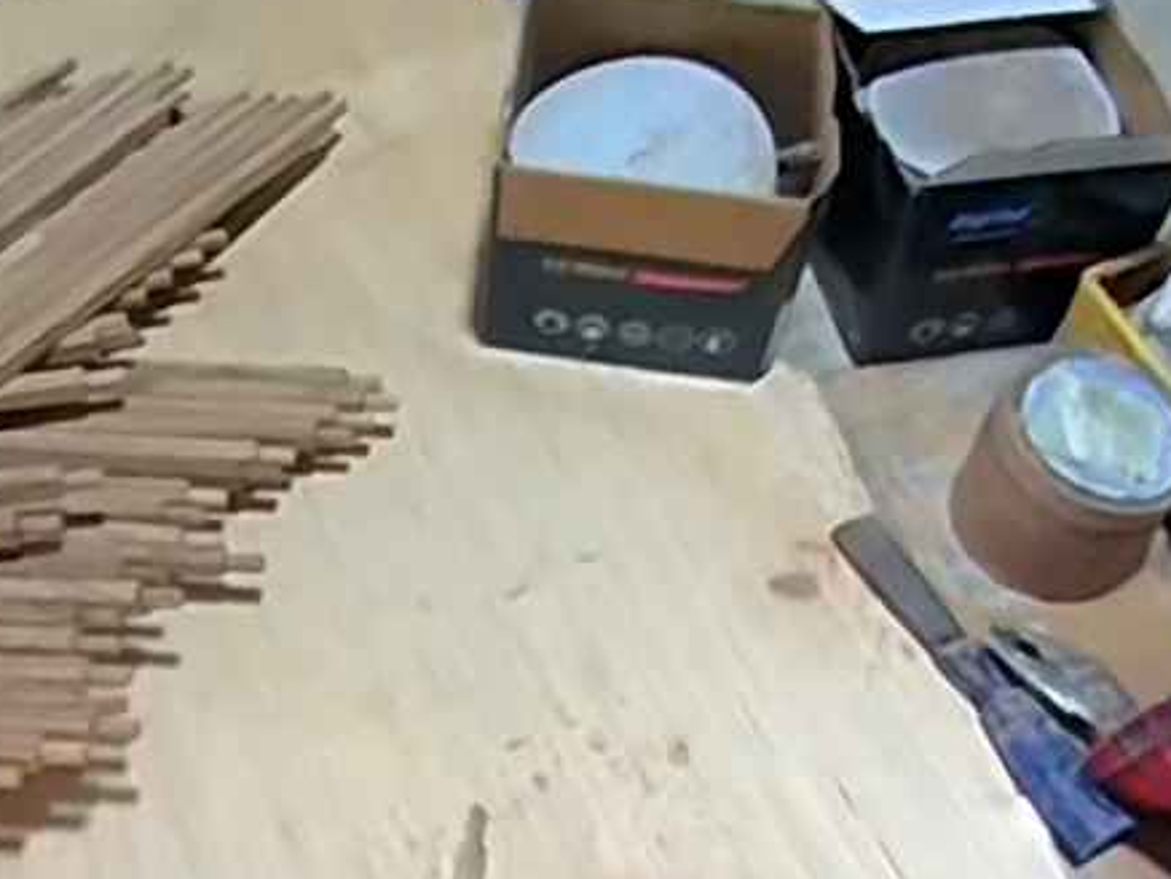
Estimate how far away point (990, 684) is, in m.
0.63
